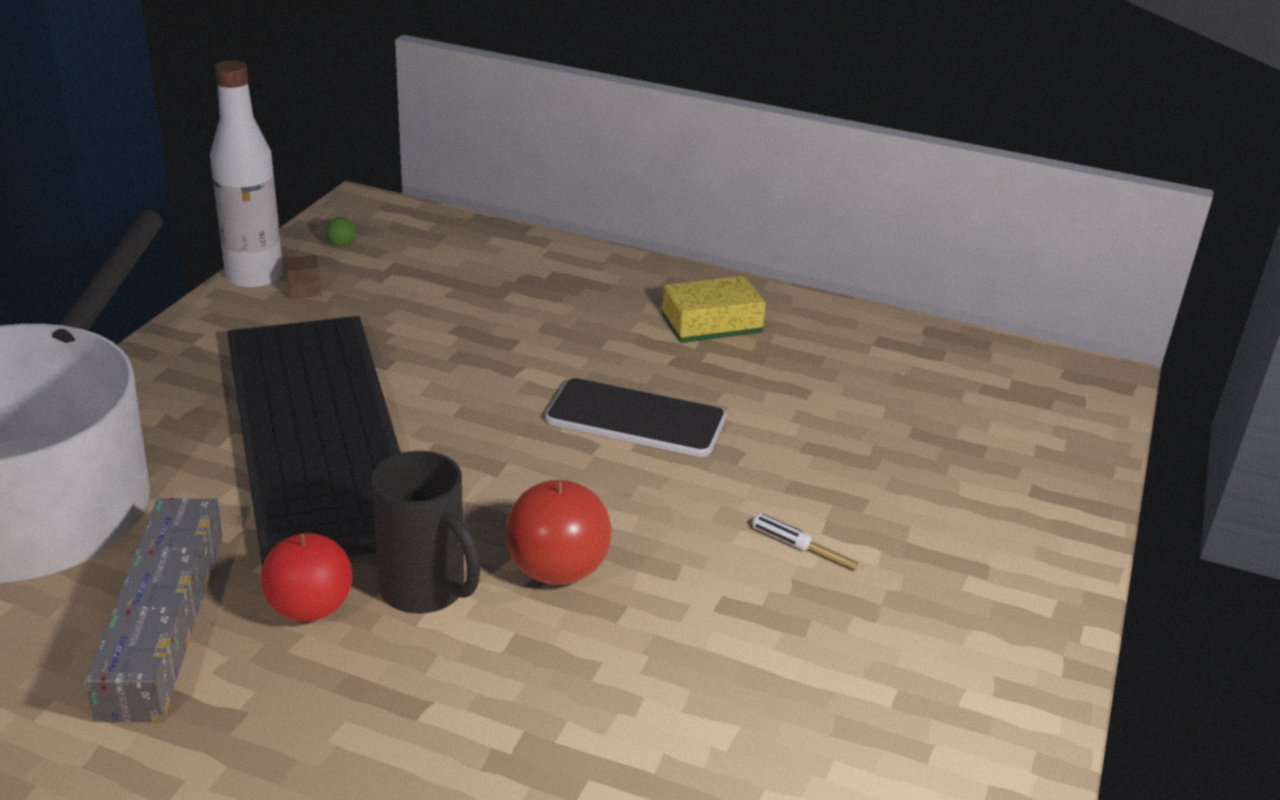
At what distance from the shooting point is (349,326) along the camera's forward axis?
1391 millimetres

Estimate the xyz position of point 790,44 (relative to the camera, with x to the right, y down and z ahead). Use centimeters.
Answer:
(45.5, -107.4, 423.7)

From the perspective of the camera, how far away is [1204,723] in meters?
1.975

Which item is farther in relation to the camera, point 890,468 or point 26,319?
point 26,319

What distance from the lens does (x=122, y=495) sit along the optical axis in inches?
44.02

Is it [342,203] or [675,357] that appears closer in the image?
[675,357]

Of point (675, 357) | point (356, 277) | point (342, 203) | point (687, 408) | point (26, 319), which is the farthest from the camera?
point (26, 319)

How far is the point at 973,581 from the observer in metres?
1.142

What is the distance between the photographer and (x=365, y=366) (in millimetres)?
1337

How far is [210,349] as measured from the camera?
4.507 ft

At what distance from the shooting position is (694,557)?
3.770 feet

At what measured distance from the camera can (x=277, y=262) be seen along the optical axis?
1.486 m

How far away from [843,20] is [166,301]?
264.6cm

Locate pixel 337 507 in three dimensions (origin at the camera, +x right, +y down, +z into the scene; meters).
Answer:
(-0.250, 0.089, 1.157)

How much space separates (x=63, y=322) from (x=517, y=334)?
0.436 m

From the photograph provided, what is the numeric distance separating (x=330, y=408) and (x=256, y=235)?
0.278 meters

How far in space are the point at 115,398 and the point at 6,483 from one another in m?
0.172
